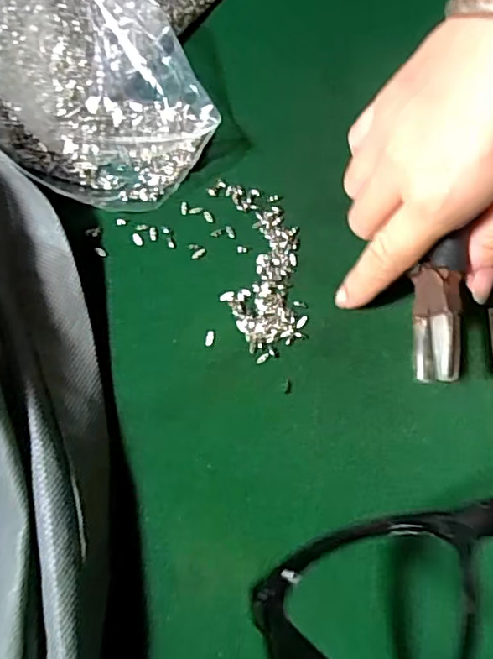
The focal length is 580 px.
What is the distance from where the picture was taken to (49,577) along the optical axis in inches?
9.40

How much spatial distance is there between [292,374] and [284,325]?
23 millimetres

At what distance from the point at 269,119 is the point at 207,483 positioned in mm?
182

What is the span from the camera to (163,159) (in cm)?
29.7

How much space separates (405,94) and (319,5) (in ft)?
0.46

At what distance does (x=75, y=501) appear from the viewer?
250 millimetres

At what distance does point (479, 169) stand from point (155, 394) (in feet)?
0.57

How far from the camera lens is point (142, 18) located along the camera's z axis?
11.45 inches

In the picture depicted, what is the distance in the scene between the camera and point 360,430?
0.869 feet

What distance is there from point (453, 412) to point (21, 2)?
29.5cm

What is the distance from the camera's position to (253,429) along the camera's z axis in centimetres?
27.0

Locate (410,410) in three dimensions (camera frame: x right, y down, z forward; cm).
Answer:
(7.5, 3.6, 26.2)

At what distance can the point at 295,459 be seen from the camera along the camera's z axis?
10.49 inches

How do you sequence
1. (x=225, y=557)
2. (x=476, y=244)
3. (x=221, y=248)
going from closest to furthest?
(x=476, y=244) < (x=225, y=557) < (x=221, y=248)

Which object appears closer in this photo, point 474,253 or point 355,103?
point 474,253

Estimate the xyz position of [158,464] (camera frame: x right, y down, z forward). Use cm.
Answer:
(-3.8, 5.9, 27.4)

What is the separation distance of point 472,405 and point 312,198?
0.12 m

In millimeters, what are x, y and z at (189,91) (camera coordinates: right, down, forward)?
(-28, -123, 291)

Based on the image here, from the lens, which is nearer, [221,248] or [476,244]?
[476,244]

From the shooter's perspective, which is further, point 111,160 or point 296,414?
point 111,160

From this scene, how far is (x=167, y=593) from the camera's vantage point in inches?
10.43

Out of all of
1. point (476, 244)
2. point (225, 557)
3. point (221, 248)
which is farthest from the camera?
point (221, 248)

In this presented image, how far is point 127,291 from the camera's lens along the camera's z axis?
291 mm
